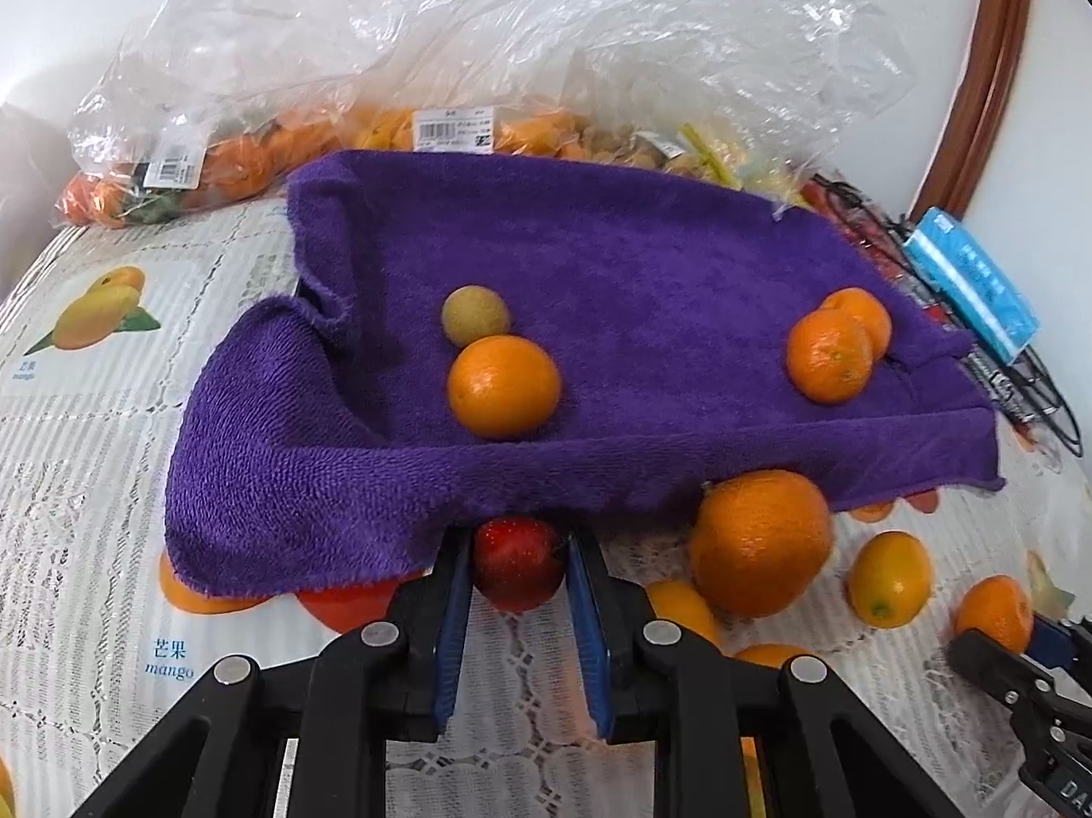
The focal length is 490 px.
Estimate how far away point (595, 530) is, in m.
0.14
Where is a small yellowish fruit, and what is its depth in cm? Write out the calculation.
Pixel: (475, 316)
Edges: (442, 325), (505, 303)
Size in the image = sqrt((505 - 442)^2 + (325 - 303)^2) = 67 px
Physical size: about 2.4 cm
Distance from the camera = focal length * physical size / size in the image = 490 * 2.4 / 67 = 17.6 cm
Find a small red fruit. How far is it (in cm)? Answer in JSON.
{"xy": [519, 561], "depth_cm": 10.7}
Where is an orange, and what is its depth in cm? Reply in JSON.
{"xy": [503, 386], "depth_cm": 13.8}
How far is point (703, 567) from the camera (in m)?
0.12
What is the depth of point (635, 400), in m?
0.18
